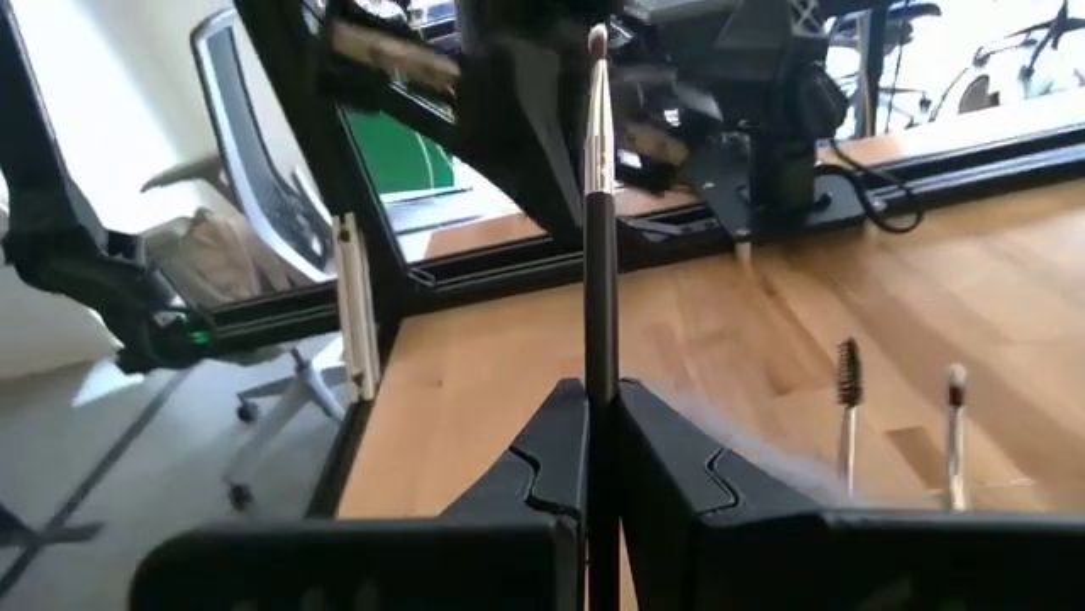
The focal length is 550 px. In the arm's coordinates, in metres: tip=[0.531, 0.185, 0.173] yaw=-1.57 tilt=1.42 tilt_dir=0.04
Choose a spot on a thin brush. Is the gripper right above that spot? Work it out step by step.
Thin brush: at (597, 202)
Going straight down, the gripper lands at: (607, 399)
Error right in the picture ~ 0.006 m
Error up in the picture ~ 0.012 m
Picture right, in the arm's axes = (cos(yaw), sin(yaw)) = (cos(-1.57), sin(-1.57)) = (0.001, -1.000)
Picture up, in the arm's axes = (-sin(yaw), cos(yaw)) = (1.000, 0.001)
Move = error right * picture right + error up * picture up = 0.006 * (0.001, -1.000) + 0.012 * (1.000, 0.001) = (0.012, -0.006) m
New position = tip + move = (0.531, 0.185) + (0.012, -0.006) = (0.543, 0.179) m
Distance to move = sqrt(0.012**2 + (-0.006)**2) = 0.013 m
Lined up (within 0.02 m)? 0.013 < 0.02, so yes
